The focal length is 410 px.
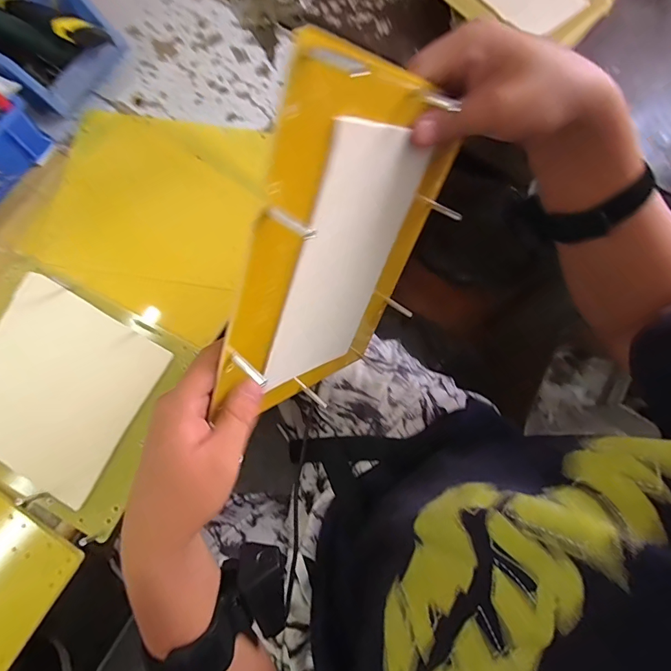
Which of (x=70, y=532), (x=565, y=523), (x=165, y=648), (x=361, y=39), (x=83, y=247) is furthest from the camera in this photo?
(x=361, y=39)

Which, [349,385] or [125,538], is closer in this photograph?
[125,538]

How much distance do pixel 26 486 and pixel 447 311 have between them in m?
0.94

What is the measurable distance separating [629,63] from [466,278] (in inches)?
19.60

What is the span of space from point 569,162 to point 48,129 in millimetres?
550

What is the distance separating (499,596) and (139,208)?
48.3 cm

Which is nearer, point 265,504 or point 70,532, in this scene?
point 70,532

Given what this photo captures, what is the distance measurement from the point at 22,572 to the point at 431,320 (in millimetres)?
1004

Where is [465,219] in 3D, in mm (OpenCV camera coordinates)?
(266, -240, 843)

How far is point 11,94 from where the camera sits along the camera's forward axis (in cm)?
40.1

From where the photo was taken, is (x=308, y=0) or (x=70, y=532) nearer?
(x=70, y=532)

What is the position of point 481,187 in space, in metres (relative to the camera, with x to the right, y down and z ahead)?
(0.274, -0.280, 0.776)

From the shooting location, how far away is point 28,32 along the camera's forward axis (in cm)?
43.2

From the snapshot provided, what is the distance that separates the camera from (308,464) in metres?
0.56

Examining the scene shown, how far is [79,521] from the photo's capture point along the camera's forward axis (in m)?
0.38

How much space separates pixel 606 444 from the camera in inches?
10.72

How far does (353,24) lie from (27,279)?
1.650 feet

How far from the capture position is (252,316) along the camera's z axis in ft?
0.80

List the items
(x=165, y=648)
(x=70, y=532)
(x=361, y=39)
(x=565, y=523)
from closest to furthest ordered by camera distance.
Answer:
(x=565, y=523)
(x=165, y=648)
(x=70, y=532)
(x=361, y=39)

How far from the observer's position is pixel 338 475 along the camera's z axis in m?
0.49

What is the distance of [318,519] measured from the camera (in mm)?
485

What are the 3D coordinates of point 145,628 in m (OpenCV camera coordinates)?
(-0.116, 0.177, 0.251)

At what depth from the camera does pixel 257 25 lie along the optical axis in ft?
1.12
